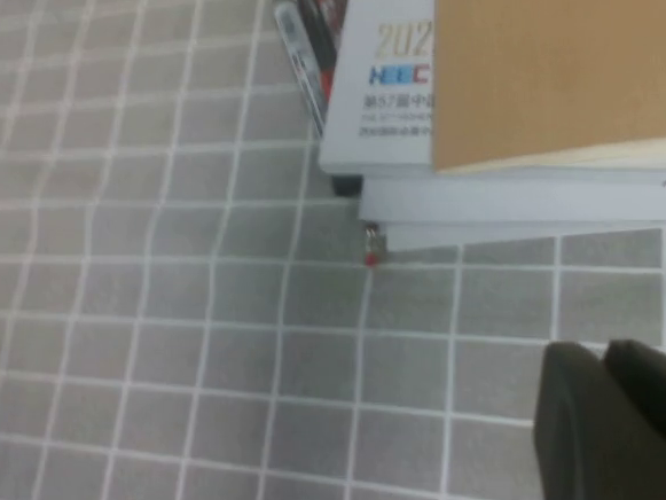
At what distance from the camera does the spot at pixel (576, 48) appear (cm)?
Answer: about 29.9 centimetres
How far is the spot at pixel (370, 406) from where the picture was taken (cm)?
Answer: about 35.2 centimetres
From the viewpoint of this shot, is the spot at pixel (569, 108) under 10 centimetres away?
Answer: no
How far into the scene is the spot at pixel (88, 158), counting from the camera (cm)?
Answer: about 46.9 centimetres
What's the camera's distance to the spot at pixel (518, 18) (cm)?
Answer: about 31.4 centimetres
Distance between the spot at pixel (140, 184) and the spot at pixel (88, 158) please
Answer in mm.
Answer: about 50 millimetres
